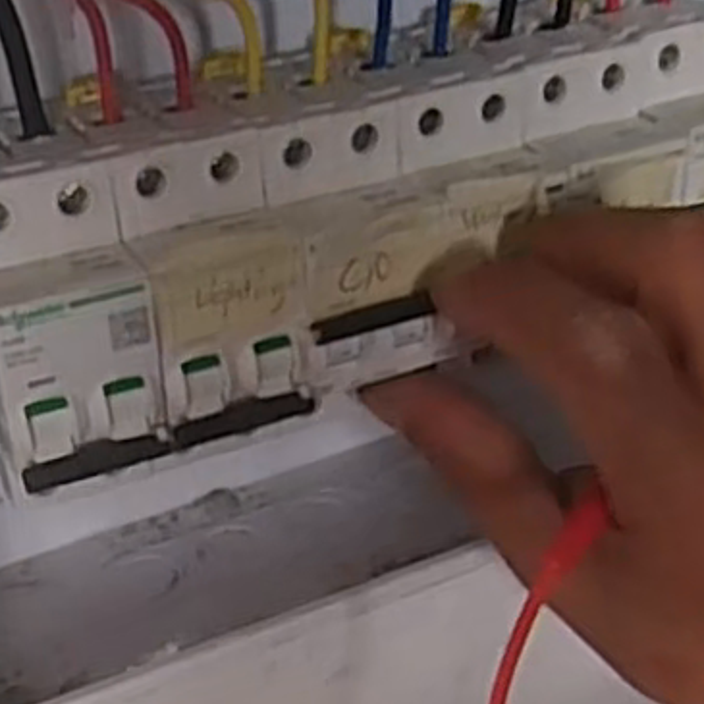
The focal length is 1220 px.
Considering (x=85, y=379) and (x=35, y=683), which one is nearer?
(x=85, y=379)

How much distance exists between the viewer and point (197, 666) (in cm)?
31.8

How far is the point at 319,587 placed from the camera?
1.141ft

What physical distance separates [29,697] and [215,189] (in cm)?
14.2

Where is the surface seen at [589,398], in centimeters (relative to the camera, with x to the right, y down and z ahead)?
(4.9, 1.0, 25.6)

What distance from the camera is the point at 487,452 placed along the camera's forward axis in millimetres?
302

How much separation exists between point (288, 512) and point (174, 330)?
0.12 m

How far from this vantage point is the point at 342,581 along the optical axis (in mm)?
349

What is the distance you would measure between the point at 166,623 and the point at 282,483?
0.222 feet

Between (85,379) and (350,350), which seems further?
(350,350)

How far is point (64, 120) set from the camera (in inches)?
11.40

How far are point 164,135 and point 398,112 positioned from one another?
5.8 cm

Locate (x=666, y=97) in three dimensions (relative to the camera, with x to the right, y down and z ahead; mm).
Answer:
(82, -67, 333)

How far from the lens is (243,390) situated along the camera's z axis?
285 millimetres

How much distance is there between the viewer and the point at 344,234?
0.28 meters

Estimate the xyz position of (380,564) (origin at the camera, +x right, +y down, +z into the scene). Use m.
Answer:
(0.008, 0.062, 0.353)

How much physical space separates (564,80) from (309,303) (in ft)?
0.30

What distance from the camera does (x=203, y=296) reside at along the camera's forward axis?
0.27 m

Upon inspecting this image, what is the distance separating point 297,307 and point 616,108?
10.6 cm

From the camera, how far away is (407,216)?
0.935 ft
